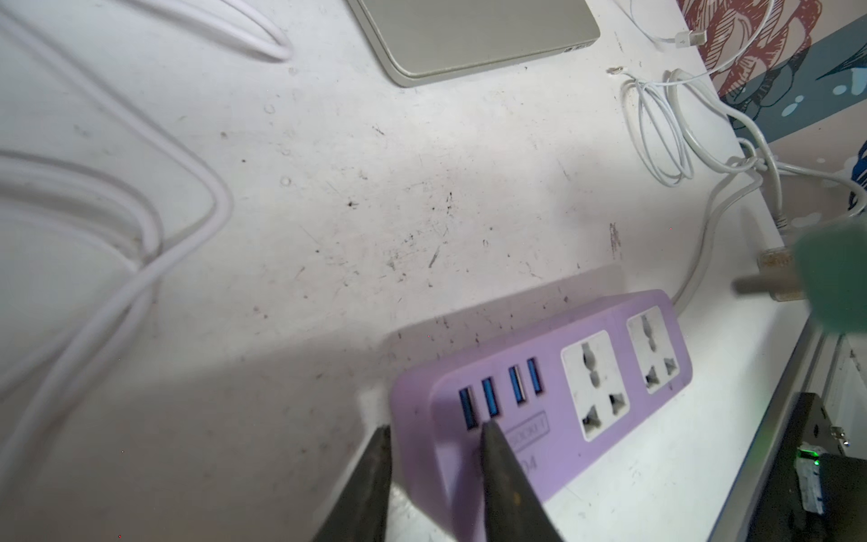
Check whether the purple power strip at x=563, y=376 sits less than 2 cm away from the jaw tips. Return a boolean.
=> false
